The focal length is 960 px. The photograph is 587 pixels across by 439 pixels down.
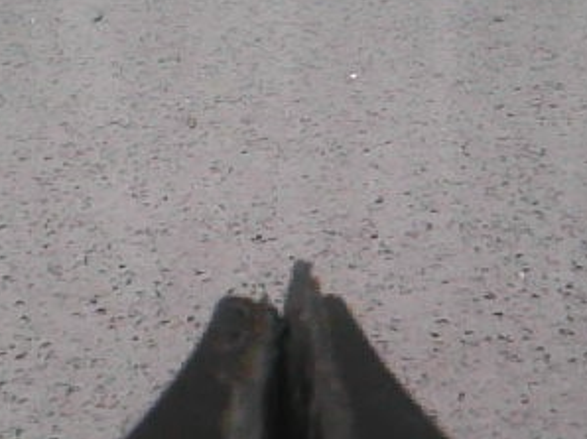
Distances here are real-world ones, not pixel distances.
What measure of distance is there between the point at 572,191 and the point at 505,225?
29 millimetres

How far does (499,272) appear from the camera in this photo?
25.7 centimetres

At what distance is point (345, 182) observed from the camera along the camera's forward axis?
300 millimetres

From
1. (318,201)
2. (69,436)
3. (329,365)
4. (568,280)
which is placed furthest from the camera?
(318,201)

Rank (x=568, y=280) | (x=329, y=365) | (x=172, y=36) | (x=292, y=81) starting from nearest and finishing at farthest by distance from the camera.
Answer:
1. (x=329, y=365)
2. (x=568, y=280)
3. (x=292, y=81)
4. (x=172, y=36)

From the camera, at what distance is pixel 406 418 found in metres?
0.091

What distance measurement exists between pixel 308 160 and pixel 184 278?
7.3cm

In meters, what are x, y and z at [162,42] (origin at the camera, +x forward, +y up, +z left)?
(0.412, 0.076, 0.057)

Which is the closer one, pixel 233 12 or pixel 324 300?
pixel 324 300

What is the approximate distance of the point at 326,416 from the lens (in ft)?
0.296

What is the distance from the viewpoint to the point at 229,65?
38.5 cm

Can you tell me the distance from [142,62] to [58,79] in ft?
0.115

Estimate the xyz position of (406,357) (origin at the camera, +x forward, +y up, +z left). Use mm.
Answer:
(230, -32, -27)

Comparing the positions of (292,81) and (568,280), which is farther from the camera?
(292,81)

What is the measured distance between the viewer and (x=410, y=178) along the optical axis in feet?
0.987

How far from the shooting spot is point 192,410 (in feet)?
0.298

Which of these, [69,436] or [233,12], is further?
[233,12]

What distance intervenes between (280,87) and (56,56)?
0.103 m

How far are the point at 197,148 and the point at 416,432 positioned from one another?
243 mm

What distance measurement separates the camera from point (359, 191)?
0.295 m

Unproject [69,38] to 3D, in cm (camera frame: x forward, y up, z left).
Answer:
(41.8, 7.9, 9.8)

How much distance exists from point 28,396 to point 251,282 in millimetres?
64

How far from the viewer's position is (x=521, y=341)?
0.764 ft
